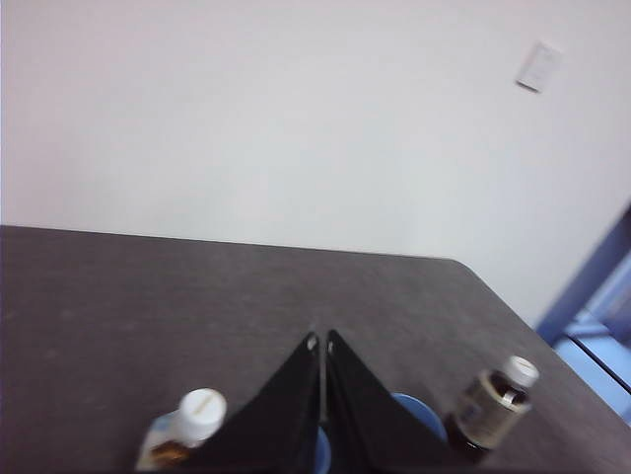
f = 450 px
what's the real distance pixel (218, 379) to pixel (552, 117)
[meters]
Somewhere around 0.982 meters.
Depth to pixel (31, 206), please. [meters]
The depth is 0.693 meters.
i need the depth for pixel (550, 157)
[meters]
Its depth is about 1.191 meters.
How far is the pale bottle located at (192, 420) from me, looking through this camera? [meters]
0.310 meters.
Please compute the straight-line distance between the pale bottle located at (192, 420) and pixel (463, 290). [meters]
~0.919 meters
What's the camera's distance to the dark tea bottle located at (494, 400)? [meters]
About 0.523 meters from the camera.
Can you estimate how far pixel (31, 206) is from the dark tea bottle located at (494, 400)? [meters]
Estimated: 0.711 meters.
